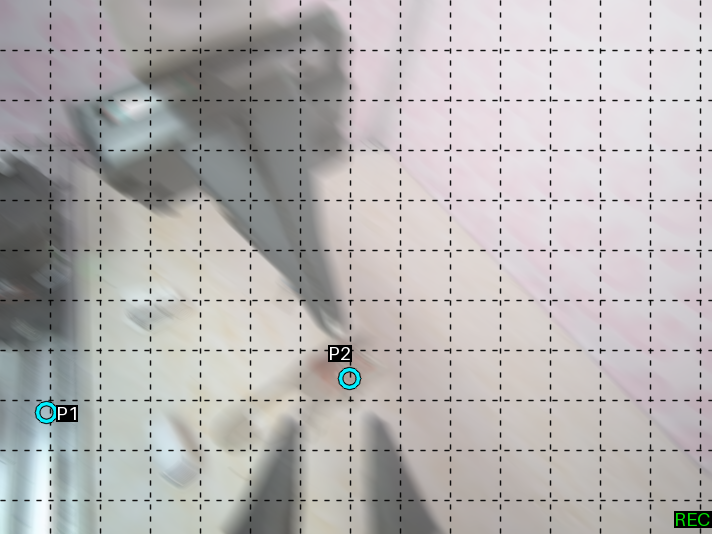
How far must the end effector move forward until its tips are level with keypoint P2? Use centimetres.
approximately 3.3 centimetres
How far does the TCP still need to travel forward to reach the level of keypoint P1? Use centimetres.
approximately 16.0 centimetres
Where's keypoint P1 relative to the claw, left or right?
left
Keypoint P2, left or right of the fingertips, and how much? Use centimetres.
right 0.8 centimetres
